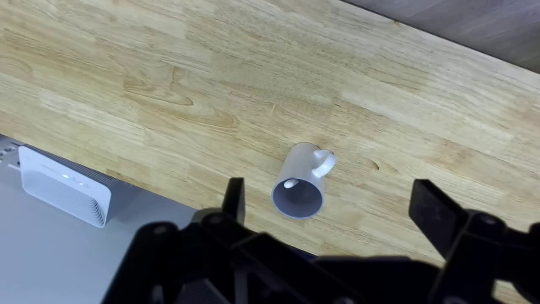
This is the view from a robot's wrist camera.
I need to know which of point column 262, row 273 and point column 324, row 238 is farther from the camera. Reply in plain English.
Point column 324, row 238, I'd say.

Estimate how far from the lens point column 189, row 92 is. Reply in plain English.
Approximately 583 millimeters.

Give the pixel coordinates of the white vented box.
column 63, row 185

